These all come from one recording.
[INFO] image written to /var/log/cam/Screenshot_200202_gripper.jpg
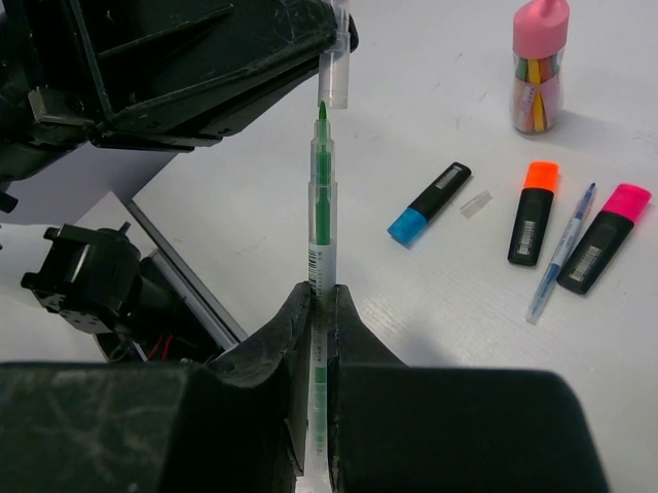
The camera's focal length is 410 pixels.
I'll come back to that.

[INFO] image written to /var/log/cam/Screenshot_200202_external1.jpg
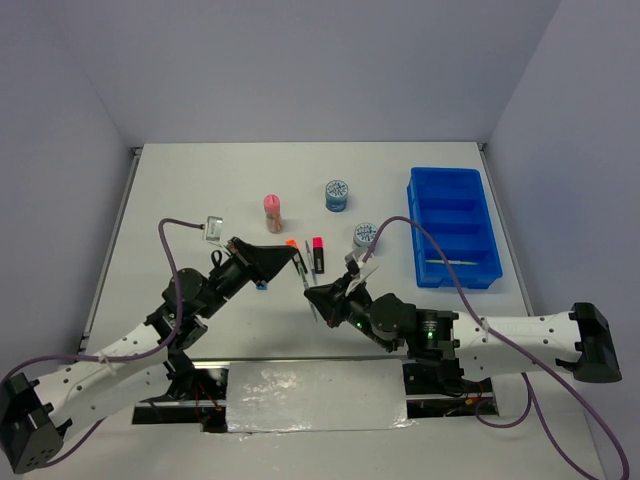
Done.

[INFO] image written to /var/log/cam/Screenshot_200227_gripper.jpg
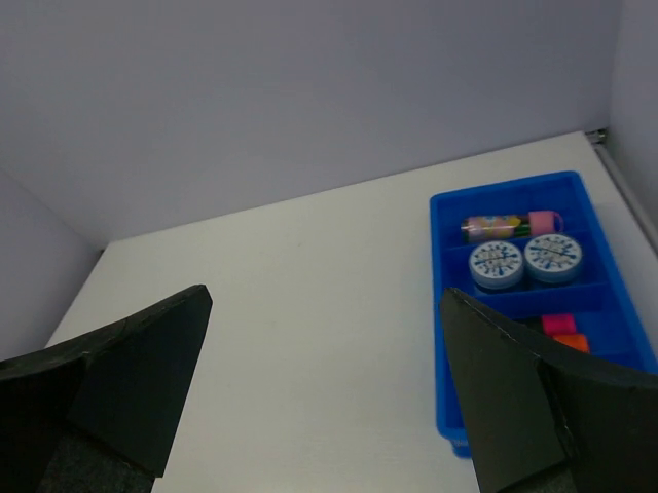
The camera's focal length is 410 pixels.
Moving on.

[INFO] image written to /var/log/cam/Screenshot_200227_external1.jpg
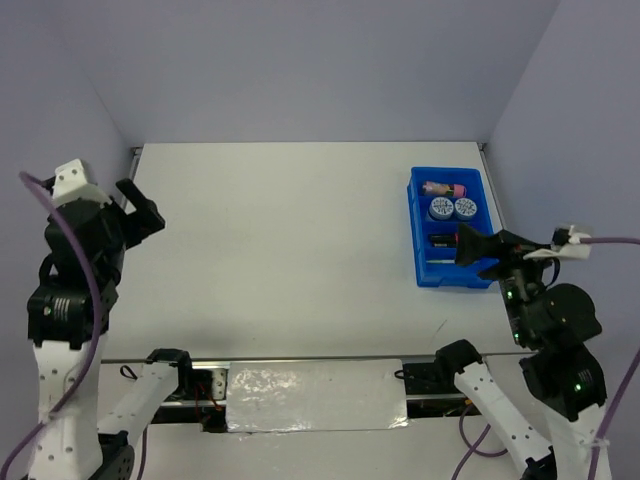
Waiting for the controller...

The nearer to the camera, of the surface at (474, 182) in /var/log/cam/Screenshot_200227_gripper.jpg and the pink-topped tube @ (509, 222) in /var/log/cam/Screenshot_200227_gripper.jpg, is the pink-topped tube @ (509, 222) in /var/log/cam/Screenshot_200227_gripper.jpg.
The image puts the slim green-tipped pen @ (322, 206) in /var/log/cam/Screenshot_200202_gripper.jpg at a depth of 130 millimetres.
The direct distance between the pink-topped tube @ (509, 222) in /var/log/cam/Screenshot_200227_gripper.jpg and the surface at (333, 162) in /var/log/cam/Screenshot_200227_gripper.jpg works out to 366 millimetres.
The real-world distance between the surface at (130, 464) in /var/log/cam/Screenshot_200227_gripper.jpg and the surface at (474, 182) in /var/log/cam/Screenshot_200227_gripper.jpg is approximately 688 millimetres.
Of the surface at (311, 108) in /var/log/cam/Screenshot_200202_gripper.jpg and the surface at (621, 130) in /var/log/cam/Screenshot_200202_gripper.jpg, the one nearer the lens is the surface at (621, 130) in /var/log/cam/Screenshot_200202_gripper.jpg.
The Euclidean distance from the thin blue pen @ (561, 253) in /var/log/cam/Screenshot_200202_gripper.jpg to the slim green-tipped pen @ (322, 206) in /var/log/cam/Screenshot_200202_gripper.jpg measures 282 millimetres.
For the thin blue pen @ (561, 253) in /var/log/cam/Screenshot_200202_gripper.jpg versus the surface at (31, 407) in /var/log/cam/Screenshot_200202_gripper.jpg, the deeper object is the thin blue pen @ (561, 253) in /var/log/cam/Screenshot_200202_gripper.jpg.
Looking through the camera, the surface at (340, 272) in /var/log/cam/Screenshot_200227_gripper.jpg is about 673 millimetres away.
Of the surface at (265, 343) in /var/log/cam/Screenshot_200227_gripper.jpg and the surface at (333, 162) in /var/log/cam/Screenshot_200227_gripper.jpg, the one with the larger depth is the surface at (333, 162) in /var/log/cam/Screenshot_200227_gripper.jpg.
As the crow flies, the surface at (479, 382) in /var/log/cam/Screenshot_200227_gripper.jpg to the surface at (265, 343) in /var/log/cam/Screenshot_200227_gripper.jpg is 558 millimetres.
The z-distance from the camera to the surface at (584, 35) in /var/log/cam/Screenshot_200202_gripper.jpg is 457 millimetres.
